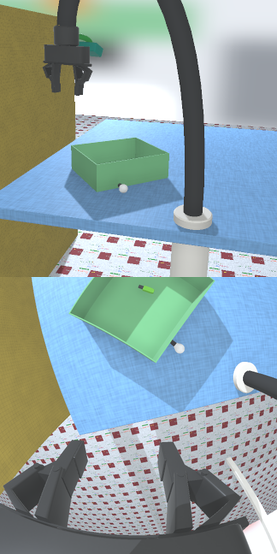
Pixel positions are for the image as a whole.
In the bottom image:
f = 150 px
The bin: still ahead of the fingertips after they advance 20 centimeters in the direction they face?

yes

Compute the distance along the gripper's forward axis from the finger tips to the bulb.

About 25.0 centimeters along the axis.

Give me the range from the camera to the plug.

Depth: 25.6 centimeters.

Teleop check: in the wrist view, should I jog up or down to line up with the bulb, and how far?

Should be 9.5 centimeters up.

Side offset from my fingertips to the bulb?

My estimate is 10.8 centimeters to the right.

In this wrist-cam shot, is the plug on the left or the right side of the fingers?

Going by the photo, right.

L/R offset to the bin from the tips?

My estimate is 2.4 centimeters to the right.

